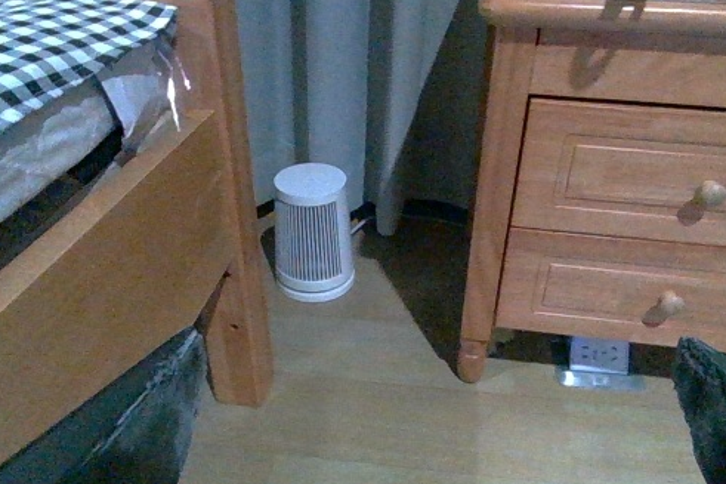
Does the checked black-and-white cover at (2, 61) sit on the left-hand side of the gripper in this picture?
Yep.
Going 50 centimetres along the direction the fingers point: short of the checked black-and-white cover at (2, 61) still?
Nope.
